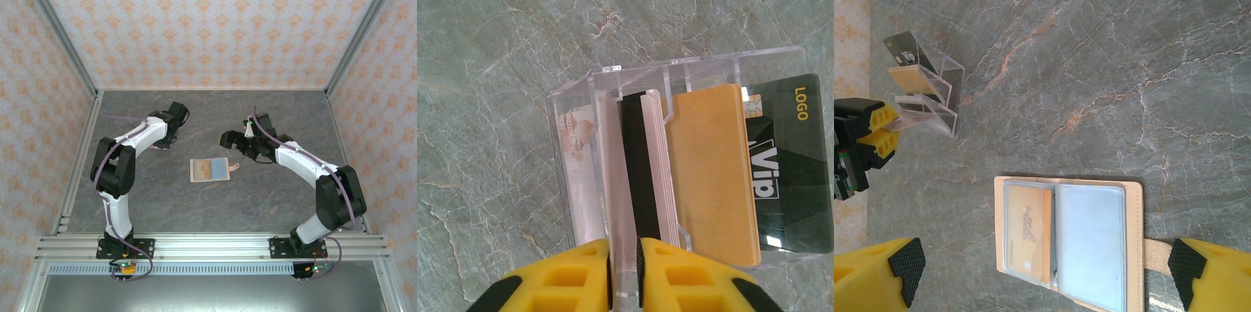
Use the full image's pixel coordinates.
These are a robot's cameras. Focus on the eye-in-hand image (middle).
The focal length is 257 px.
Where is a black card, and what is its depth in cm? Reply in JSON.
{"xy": [791, 168], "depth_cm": 12.3}
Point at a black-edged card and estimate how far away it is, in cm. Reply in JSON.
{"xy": [638, 168], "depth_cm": 11.3}
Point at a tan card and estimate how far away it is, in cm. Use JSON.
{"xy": [710, 175], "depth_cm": 11.7}
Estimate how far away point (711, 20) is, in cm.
17.8
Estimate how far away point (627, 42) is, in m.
0.160
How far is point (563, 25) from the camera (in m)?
0.149
